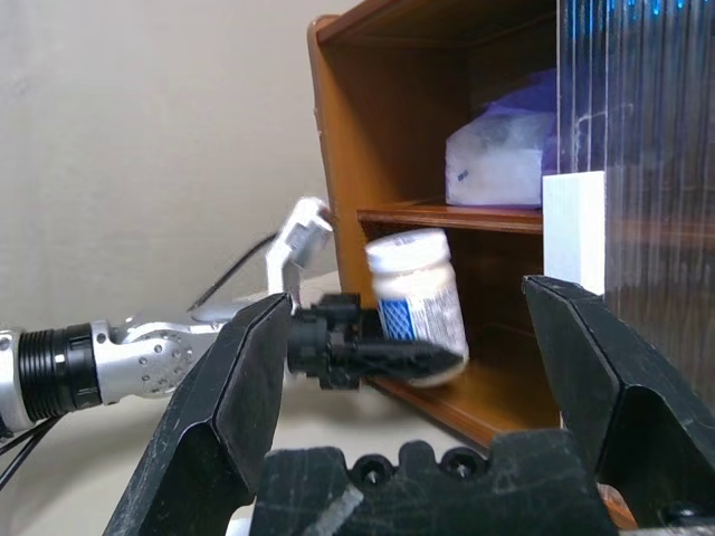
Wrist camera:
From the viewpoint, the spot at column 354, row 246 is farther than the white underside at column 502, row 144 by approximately 115 mm.
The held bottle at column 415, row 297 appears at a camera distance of 275 mm.
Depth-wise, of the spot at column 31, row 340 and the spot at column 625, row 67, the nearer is the spot at column 625, row 67.
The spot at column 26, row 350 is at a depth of 253 mm.
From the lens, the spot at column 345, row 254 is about 377 mm away.
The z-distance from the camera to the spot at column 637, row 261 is 186 mm.
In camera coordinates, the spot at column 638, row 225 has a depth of 184 mm.
